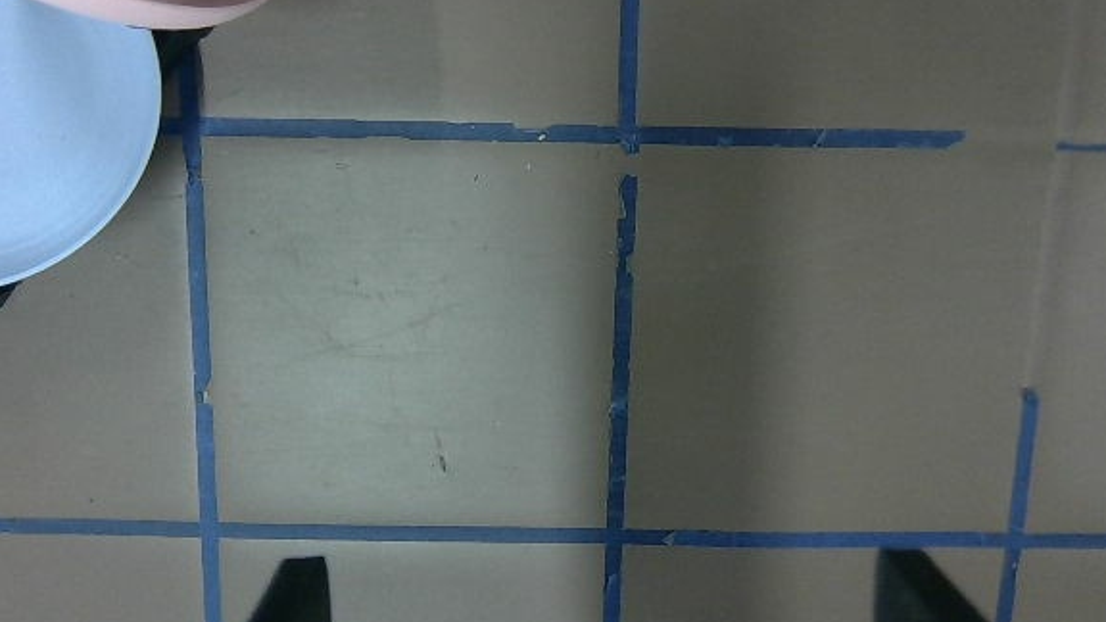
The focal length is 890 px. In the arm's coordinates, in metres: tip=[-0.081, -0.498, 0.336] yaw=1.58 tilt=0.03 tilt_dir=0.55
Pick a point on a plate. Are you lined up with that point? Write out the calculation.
Plate: at (31, 96)
Spot straight below the gripper: (541, 270)
Offset right in the image ≈ -0.266 m
Offset up in the image ≈ 0.103 m
Image right, in the arm's axes = (cos(yaw), sin(yaw)) = (cos(1.58), sin(1.58)) = (-0.009, 1.000)
Image up, in the arm's axes = (-sin(yaw), cos(yaw)) = (-1.000, -0.009)
Move = offset right · image right + offset up · image up = -0.266 · (-0.009, 1.000) + 0.103 · (-1.000, -0.009) = (-0.101, -0.267) m
Target = tip + move = (-0.081, -0.498) + (-0.101, -0.267) = (-0.182, -0.765) m
Length of the move = √((-0.101)² + (-0.267)²) = 0.285 m
Lined up (within 0.02 m)? 0.285 ≥ 0.02, so no
